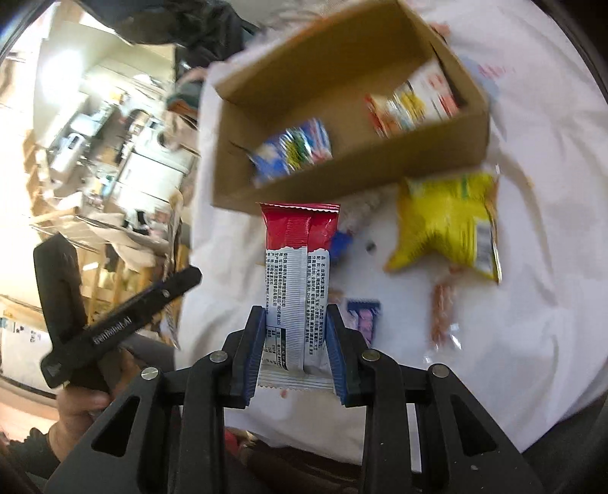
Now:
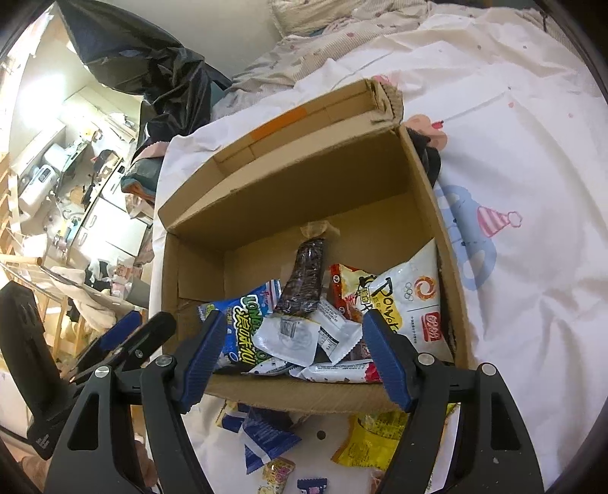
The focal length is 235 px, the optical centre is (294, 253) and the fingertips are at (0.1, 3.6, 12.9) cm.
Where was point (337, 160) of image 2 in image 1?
[358, 23]
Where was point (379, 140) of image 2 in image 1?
[385, 8]
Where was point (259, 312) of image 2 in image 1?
[305, 141]
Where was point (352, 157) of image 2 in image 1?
[369, 21]
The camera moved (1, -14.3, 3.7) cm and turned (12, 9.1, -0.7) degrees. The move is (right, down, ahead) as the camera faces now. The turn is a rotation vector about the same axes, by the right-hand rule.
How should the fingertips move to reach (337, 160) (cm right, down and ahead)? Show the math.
Match in image 1: (358, 23)
Lens distortion: too large to triangulate
Depth by eye ≈ 17.7 cm
Right of the camera ≈ 3.5 cm
Down from the camera ≈ -7.5 cm
From the fingertips = (right, down, depth) − fingertips = (3.5, -7.5, 17.7) − (0.1, 3.6, 12.9) = (3.4, -11.1, 4.8) cm
Between the fingers? no
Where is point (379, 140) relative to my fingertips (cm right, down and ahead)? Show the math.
Match in image 1: (385, 8)
Lens distortion: too large to triangulate
Depth by eye ≈ 15.3 cm
Right of the camera ≈ 6.4 cm
Down from the camera ≈ -8.5 cm
From the fingertips = (right, down, depth) − fingertips = (6.4, -8.5, 15.3) − (0.1, 3.6, 12.9) = (6.3, -12.1, 2.4) cm
Between the fingers? no
